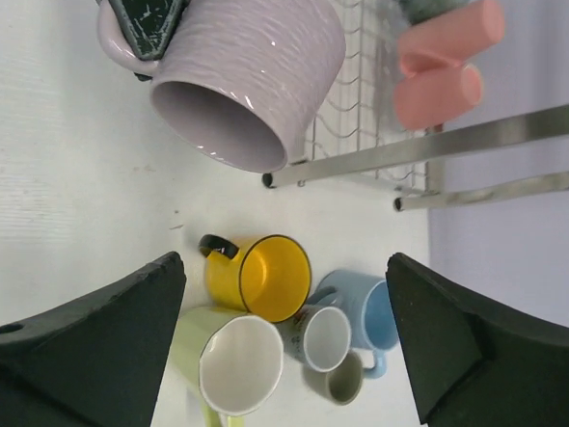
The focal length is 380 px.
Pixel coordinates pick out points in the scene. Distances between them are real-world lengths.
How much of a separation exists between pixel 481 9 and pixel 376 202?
0.298m

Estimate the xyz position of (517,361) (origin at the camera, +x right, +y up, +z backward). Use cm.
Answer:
(4.1, -2.6, -6.5)

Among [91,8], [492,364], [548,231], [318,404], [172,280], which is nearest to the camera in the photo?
[492,364]

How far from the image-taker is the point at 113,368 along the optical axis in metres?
0.089

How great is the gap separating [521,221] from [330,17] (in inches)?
20.67

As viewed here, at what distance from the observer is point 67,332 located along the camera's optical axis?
7.3 cm

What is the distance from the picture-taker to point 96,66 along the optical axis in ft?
1.208

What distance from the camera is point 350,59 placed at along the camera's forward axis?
588 millimetres

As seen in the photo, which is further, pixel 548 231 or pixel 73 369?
pixel 548 231

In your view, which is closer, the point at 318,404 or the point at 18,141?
the point at 18,141

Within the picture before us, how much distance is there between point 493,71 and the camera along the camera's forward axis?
622 millimetres

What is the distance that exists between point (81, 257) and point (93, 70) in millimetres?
181

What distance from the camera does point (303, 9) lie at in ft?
0.634

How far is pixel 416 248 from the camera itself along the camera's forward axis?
0.657 m

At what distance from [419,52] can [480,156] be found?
0.725 feet

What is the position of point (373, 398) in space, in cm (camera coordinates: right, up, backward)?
(13.6, -28.3, -56.7)

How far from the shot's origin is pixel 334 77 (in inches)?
8.81

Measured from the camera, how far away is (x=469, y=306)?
0.089 m

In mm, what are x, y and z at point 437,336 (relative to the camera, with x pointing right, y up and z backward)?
(41, -33, -100)

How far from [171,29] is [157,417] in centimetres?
36.1

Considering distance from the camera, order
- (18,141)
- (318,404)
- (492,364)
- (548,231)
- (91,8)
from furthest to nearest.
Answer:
(548,231) → (318,404) → (91,8) → (18,141) → (492,364)

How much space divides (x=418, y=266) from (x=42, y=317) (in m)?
0.106

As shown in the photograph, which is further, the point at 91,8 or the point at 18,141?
the point at 91,8
